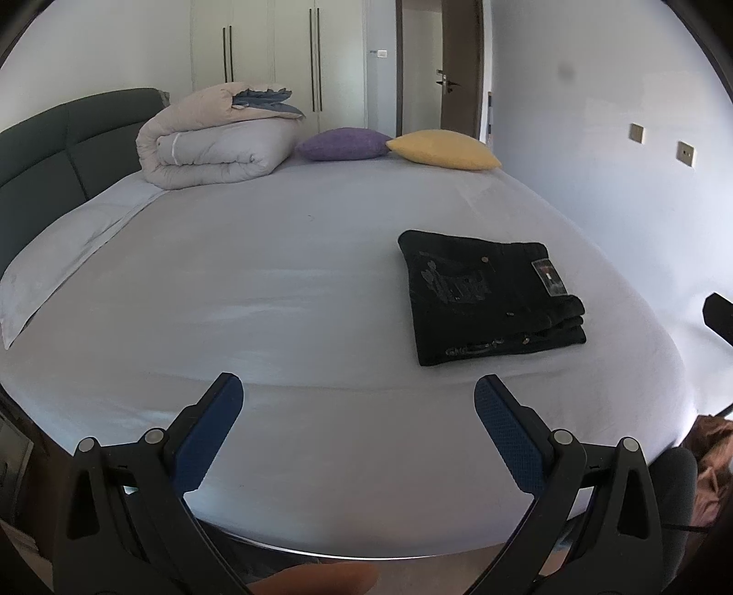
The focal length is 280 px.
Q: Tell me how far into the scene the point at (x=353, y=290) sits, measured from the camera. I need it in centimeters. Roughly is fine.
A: 41 cm.
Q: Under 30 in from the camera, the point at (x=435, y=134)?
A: No.
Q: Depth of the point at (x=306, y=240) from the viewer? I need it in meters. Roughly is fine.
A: 0.55 m.
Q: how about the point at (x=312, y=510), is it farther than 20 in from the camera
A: No.
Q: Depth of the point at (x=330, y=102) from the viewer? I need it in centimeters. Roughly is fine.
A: 225 cm.
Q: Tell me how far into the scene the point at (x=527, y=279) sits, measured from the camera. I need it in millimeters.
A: 374 mm.
